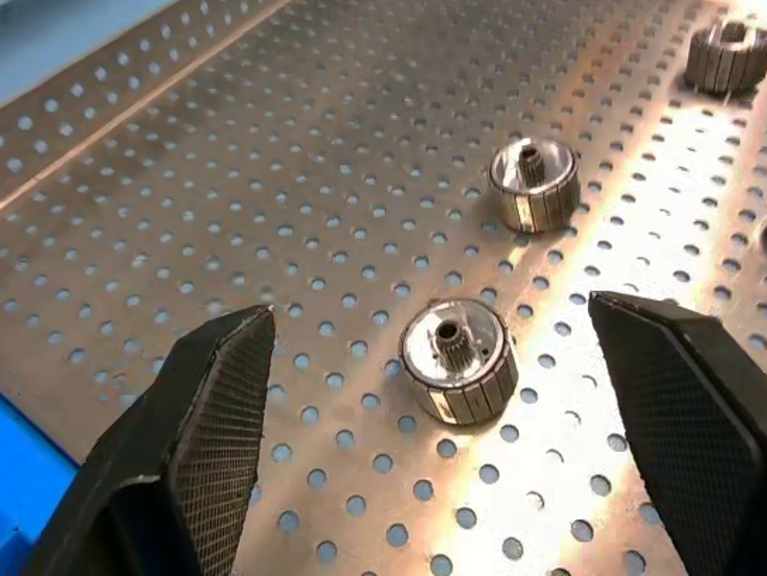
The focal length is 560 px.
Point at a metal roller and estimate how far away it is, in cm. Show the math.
Pixel: (535, 184)
Edge pixels: (490, 188), (576, 182)
Size in pixels = √((576 - 490)² + (188 - 182)²) = 86 px
True size ≈ 3.5 cm
Distance = focal length · true size / size in pixels = 560 · 3.5 / 86 = 22.8 cm
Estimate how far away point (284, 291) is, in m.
0.230
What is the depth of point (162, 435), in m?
0.064
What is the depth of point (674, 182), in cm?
24.8
